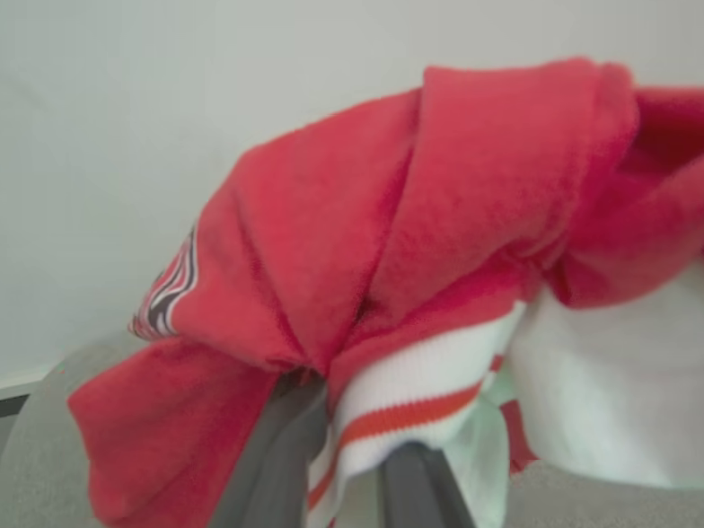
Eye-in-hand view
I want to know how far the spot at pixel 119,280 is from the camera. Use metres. The spot at pixel 119,280 sits about 0.491 metres away.
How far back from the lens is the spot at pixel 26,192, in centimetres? I'd estimate 40.7 centimetres.
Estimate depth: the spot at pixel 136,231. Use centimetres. The depth is 46.4 centimetres.
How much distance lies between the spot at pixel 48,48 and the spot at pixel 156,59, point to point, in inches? I'd say 3.1 inches.
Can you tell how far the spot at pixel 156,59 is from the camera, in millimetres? The depth is 379 millimetres.
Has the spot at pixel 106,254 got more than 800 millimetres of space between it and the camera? no
